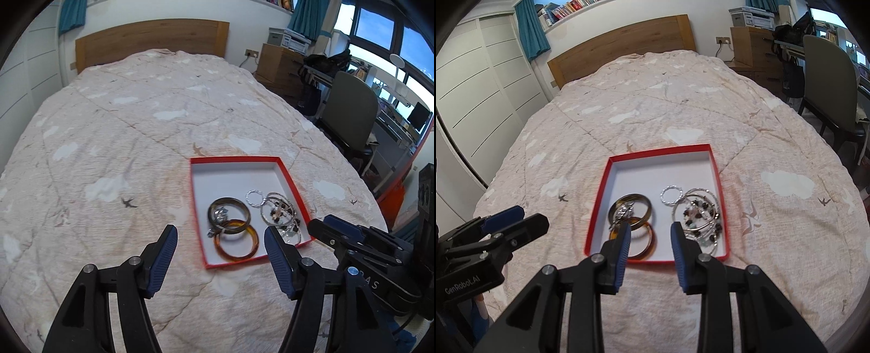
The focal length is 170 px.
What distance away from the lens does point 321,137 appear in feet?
1.74

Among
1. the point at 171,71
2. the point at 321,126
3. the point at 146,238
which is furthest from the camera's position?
the point at 321,126

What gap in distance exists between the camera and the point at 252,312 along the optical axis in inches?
7.39

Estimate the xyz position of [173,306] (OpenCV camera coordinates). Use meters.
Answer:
(-0.067, 0.173, 0.186)

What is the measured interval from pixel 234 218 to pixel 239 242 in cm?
4.6

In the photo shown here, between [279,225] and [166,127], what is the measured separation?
393mm

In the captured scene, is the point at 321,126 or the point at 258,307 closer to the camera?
the point at 258,307

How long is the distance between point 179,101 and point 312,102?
1.52m

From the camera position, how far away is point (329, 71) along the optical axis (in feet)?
3.13

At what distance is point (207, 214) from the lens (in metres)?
0.28

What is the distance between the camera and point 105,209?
0.26 meters

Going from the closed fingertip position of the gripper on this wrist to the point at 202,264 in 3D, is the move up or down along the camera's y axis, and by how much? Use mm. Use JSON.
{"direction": "down", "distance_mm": 85}

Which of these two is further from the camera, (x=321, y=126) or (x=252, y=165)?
(x=321, y=126)

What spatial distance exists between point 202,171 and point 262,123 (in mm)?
328

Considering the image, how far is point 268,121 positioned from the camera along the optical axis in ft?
1.84

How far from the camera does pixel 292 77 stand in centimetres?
139.2

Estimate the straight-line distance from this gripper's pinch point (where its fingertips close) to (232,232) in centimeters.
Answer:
13.7

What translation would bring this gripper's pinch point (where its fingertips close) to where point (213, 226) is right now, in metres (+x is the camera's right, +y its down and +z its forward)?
(-0.012, 0.035, 0.141)

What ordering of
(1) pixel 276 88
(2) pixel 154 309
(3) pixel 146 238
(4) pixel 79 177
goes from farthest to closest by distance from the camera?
(1) pixel 276 88 → (4) pixel 79 177 → (3) pixel 146 238 → (2) pixel 154 309

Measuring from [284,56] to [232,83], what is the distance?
0.97 meters

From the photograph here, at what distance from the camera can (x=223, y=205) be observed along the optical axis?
1.012 feet

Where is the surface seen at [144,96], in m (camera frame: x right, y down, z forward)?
(-0.324, -0.374, 0.588)

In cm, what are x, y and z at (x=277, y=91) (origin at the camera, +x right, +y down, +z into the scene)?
(60.4, -99.6, 150.2)

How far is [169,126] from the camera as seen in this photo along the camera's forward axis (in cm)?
45.4

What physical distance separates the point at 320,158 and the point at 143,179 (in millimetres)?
499

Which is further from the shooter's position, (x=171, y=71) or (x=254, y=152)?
(x=171, y=71)

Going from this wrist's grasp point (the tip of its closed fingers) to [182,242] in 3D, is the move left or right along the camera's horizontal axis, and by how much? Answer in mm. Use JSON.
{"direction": "left", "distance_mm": 60}
